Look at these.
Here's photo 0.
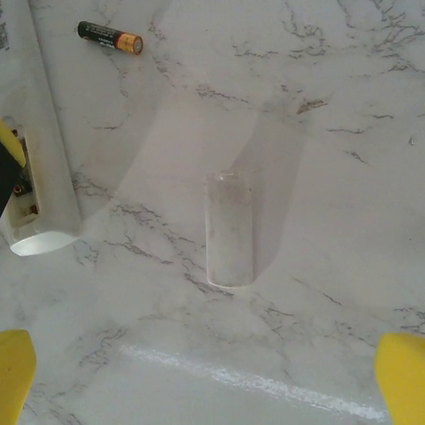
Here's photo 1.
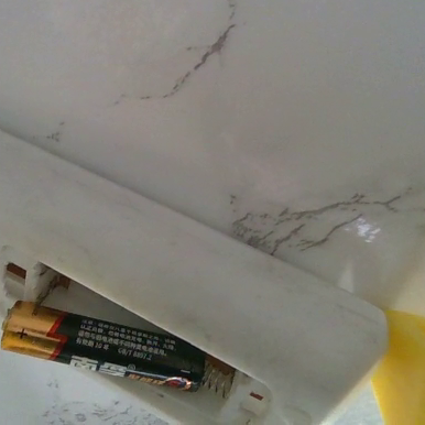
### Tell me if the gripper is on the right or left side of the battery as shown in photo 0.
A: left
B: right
B

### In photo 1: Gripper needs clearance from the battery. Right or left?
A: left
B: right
B

